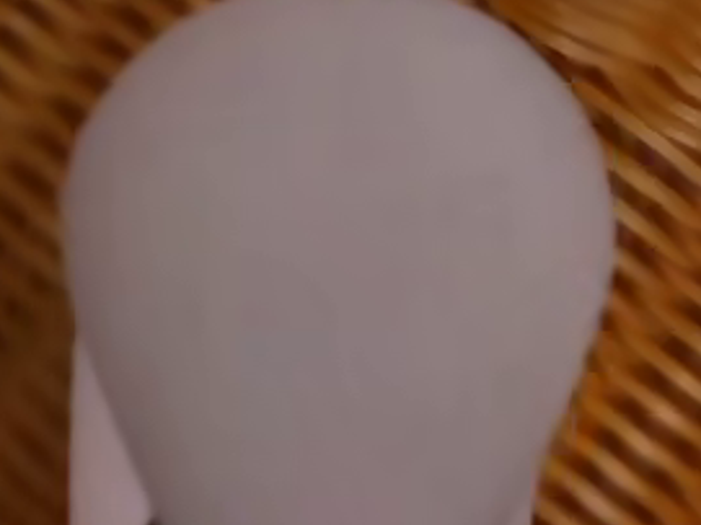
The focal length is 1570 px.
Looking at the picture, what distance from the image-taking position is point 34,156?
0.781 ft

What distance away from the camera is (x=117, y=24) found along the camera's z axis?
0.236 m

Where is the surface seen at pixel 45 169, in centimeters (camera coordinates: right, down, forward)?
(-4.7, -1.4, 23.8)

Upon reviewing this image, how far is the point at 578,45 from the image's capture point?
233 millimetres

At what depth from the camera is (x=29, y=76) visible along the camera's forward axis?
9.29 inches

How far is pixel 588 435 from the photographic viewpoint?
0.250 metres

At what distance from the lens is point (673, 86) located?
235mm

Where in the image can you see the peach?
[337,280]

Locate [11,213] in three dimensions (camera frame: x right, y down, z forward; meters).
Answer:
(-0.052, -0.007, 0.240)

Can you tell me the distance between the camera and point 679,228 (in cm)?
24.4

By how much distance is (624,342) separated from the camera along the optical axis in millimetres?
247
